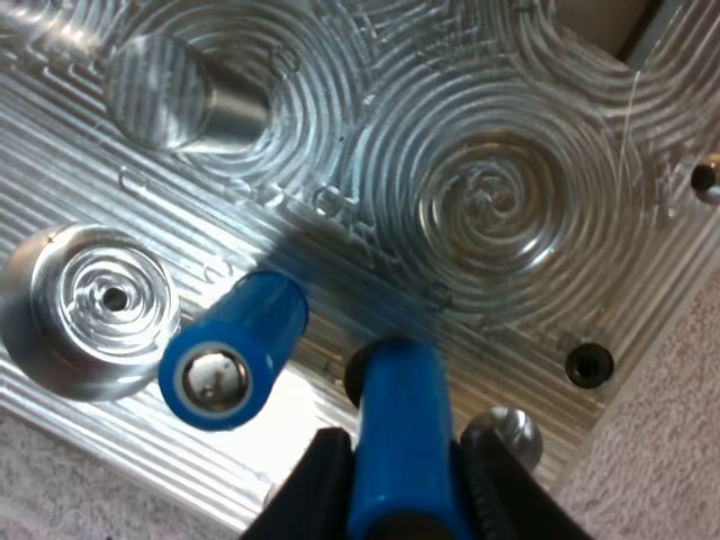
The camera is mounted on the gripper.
camera depth of the round metal cup at pixel column 96, row 299 ... 0.16 m.
measured depth of pixel column 636, row 419 ... 0.22 m.
estimated 3D distance, the round metal cup at pixel column 96, row 299 to pixel column 612, row 221 ... 0.12 m.
